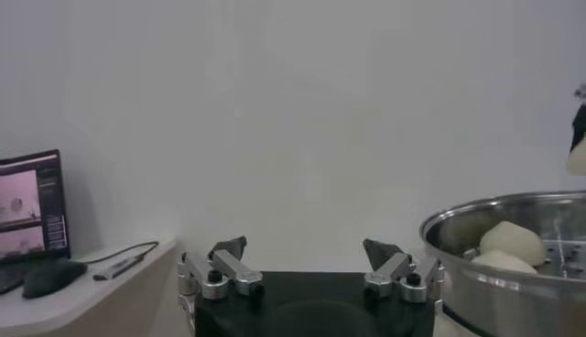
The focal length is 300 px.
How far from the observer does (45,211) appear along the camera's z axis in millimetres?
683

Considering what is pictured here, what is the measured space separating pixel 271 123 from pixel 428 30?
0.38 meters

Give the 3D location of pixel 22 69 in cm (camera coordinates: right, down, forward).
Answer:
(-65.0, -24.0, 71.3)

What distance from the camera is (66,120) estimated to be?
71.4 cm

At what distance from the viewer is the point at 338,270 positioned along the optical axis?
2.276ft

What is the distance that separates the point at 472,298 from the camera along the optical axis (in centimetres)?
28.3

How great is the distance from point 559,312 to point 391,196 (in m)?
0.44

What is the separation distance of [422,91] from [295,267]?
483 mm

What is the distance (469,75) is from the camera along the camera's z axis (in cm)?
62.5

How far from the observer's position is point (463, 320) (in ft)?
0.98

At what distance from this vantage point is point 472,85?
62.6 centimetres

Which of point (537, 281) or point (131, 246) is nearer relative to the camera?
point (537, 281)

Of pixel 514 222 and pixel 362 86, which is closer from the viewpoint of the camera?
pixel 514 222

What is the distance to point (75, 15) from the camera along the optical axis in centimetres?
69.3

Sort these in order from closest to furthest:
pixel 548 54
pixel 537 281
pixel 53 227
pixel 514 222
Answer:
1. pixel 537 281
2. pixel 514 222
3. pixel 548 54
4. pixel 53 227

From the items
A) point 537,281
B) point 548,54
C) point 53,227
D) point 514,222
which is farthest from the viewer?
point 53,227

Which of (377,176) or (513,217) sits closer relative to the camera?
(513,217)

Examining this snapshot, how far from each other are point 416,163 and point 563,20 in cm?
39.7

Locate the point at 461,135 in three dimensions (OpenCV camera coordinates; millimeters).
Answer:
(357, -74, 638)

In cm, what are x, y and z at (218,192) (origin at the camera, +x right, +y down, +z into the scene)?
(-17.6, 5.3, 69.8)

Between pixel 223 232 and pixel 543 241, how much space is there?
1.953 ft

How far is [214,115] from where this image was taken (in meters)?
0.68

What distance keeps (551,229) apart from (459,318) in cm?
24.8
